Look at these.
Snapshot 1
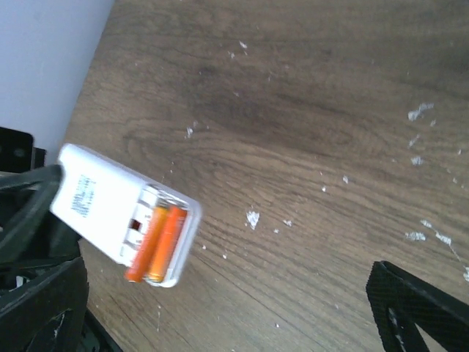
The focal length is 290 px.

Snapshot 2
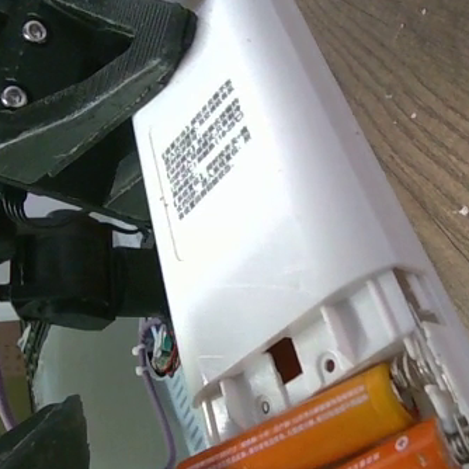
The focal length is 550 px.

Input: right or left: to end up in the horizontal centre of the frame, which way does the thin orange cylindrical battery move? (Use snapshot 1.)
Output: right
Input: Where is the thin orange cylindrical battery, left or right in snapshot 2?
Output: right
